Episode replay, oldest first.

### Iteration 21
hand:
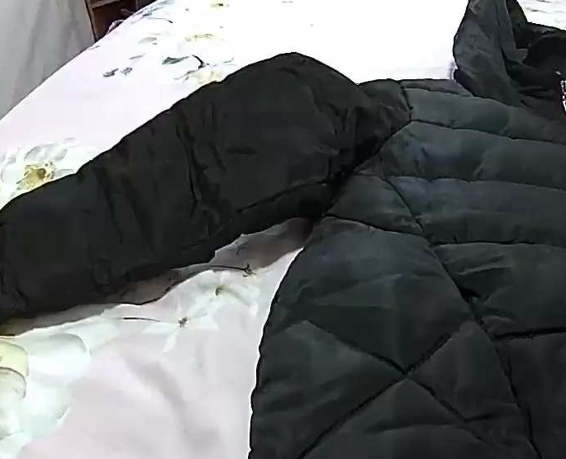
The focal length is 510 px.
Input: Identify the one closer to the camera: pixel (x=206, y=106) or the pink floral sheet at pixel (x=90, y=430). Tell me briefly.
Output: the pink floral sheet at pixel (x=90, y=430)
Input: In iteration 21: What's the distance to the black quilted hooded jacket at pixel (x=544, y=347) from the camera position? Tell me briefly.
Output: 218 mm, roughly.
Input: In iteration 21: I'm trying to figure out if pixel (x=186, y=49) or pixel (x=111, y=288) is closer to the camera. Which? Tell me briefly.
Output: Pixel (x=111, y=288) is in front.

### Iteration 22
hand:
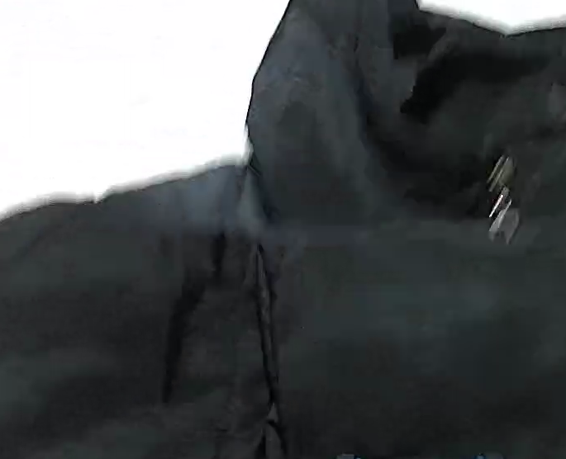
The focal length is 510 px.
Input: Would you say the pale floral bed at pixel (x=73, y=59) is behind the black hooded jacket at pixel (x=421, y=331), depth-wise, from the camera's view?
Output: yes
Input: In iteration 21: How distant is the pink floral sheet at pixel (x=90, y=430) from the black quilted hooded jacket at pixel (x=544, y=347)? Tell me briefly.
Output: 242 mm
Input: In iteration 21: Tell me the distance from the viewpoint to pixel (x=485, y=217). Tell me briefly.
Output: 299 mm or so.
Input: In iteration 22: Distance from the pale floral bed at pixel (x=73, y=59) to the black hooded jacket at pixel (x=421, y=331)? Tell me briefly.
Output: The distance is about 388 mm.
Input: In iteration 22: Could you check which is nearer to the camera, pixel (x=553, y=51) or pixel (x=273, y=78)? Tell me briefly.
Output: Going with pixel (x=273, y=78).
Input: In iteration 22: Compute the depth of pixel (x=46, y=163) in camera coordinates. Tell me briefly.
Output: 291 mm or so.
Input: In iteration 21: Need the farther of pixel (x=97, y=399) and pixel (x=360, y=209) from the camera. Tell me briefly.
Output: Pixel (x=360, y=209), by depth.
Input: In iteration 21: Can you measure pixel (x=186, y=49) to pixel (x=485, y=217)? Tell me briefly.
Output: Estimated: 573 mm.
